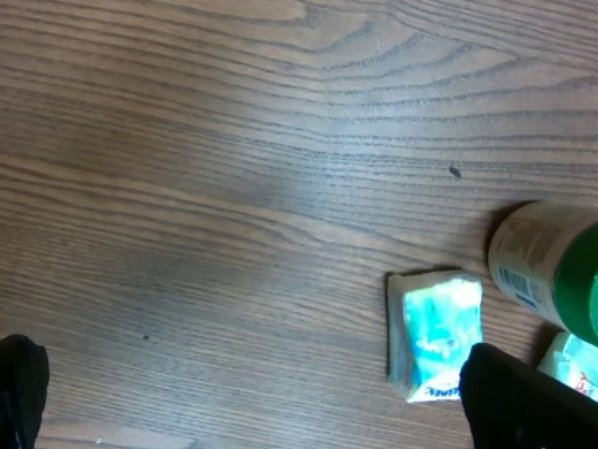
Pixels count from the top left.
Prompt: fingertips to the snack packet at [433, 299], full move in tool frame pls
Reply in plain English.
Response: Go 10.5 centimeters right, 8.4 centimeters down and 13.0 centimeters forward.

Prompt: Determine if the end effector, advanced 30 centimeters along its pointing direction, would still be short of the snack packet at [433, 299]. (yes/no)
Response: no

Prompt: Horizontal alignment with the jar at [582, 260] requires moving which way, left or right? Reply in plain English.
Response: Going by the photo, right.

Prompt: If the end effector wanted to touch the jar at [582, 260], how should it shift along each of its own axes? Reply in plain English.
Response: Measured from the fingertips in gripper coordinates, the jar at [582, 260] lies 15.5 centimeters right, 3.8 centimeters down and 10.0 centimeters forward.

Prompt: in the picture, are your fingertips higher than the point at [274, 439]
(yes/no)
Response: Yes.

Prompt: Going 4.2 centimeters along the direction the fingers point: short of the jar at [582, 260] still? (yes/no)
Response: yes

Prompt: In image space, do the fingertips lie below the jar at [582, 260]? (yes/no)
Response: Yes.

